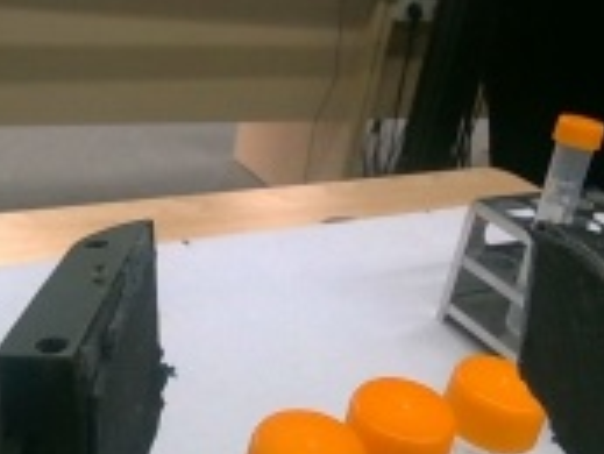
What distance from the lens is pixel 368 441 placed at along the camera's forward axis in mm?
139

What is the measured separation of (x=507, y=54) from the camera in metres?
1.540

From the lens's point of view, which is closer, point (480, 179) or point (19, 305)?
point (19, 305)

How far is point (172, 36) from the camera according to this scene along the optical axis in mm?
1615

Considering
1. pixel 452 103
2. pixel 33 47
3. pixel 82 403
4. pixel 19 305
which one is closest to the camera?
pixel 82 403

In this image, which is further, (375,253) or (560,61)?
(560,61)

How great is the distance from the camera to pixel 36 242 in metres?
0.458

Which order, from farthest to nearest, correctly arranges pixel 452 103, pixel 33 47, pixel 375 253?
pixel 452 103 > pixel 33 47 > pixel 375 253

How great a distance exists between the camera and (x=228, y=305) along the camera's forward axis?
1.308ft

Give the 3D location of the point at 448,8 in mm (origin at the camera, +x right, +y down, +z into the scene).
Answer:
(287, -430, 1540)

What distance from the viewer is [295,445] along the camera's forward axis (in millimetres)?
128

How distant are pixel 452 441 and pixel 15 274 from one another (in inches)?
11.88

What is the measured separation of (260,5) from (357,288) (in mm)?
1350

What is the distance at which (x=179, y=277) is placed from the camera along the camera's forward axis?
1.361 feet

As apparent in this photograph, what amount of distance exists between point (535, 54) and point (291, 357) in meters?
1.261

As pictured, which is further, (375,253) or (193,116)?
(193,116)

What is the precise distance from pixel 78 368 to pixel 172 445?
0.775ft

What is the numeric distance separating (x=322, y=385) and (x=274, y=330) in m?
0.049

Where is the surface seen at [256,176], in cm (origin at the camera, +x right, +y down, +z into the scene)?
(-15.0, -16.0, 245.3)

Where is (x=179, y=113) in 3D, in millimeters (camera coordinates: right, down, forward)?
(-275, -252, 1701)

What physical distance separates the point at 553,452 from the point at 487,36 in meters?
1.327

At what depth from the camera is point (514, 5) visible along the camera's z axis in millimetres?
1510

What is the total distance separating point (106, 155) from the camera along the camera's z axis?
239.4 cm
